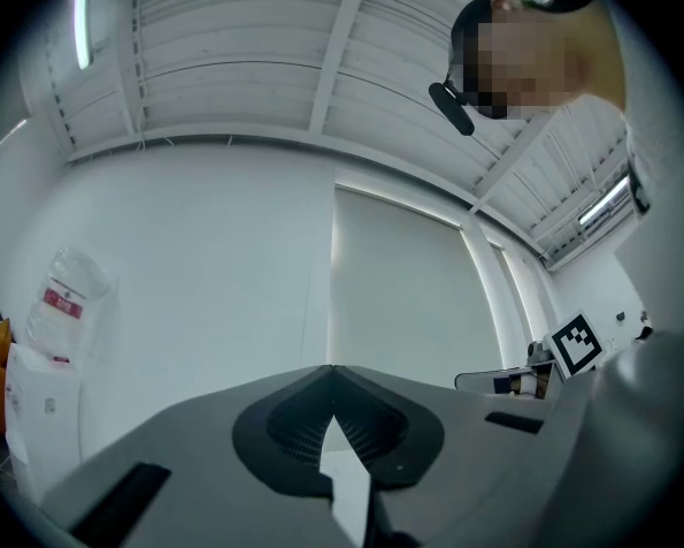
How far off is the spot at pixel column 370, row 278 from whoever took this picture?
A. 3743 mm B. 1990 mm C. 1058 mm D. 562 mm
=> C
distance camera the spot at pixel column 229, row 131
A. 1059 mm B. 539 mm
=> A
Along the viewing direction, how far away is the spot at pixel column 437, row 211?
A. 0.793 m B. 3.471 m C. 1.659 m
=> C
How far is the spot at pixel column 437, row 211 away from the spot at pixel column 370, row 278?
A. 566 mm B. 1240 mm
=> B
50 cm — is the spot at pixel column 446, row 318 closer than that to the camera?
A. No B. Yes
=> A
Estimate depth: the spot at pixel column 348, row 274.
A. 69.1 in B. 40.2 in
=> B
